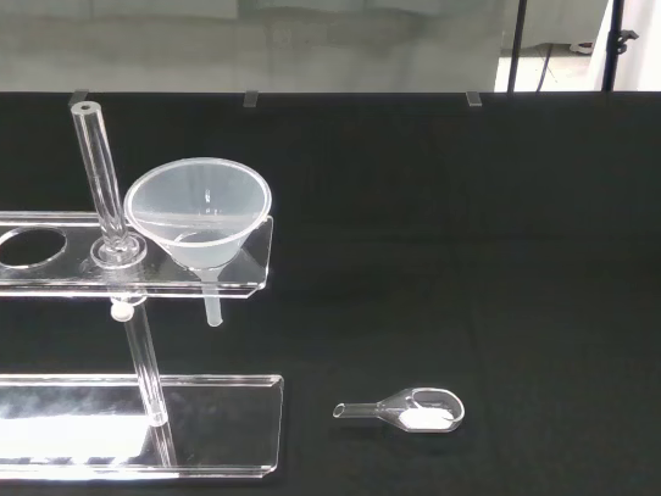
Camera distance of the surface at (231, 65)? 138.3 centimeters
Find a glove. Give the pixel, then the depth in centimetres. I can't answer that: there isn't a glove in the photo.
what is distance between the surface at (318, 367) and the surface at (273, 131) 40.7 centimeters
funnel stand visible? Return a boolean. True
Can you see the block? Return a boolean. False
